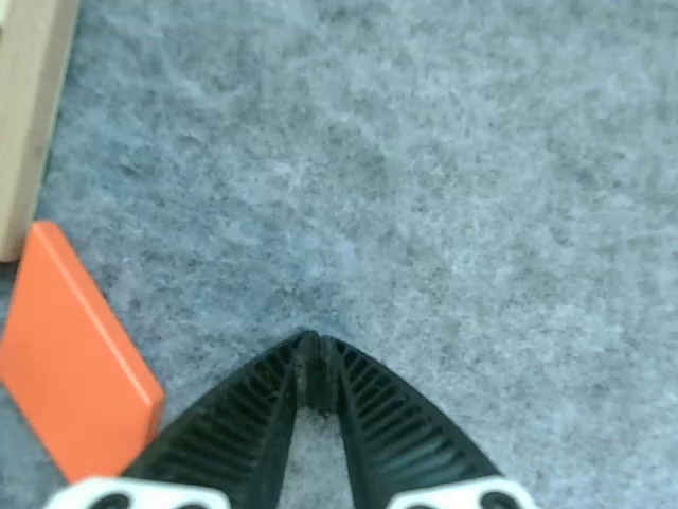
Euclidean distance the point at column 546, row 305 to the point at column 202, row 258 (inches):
4
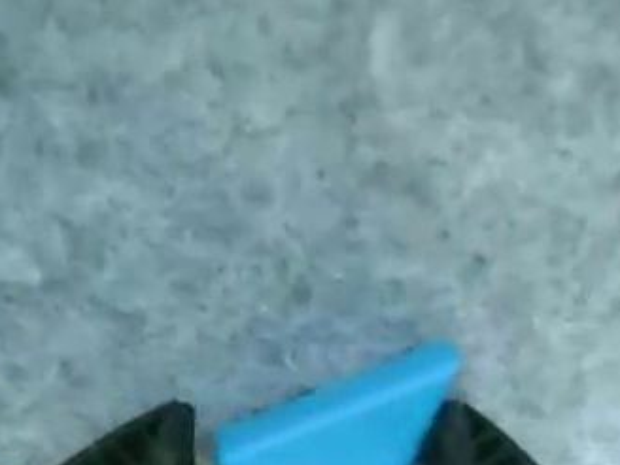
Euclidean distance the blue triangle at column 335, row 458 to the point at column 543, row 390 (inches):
1
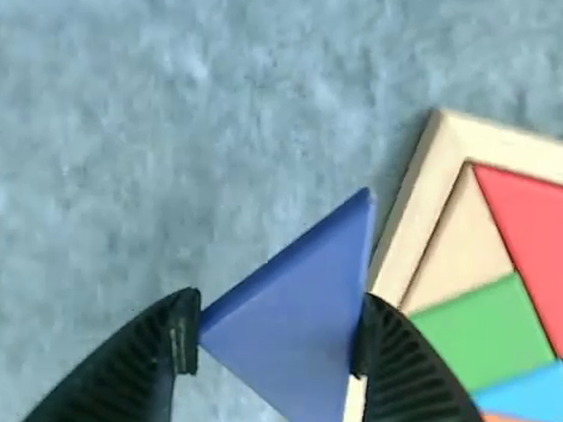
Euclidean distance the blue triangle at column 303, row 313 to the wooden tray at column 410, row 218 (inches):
2
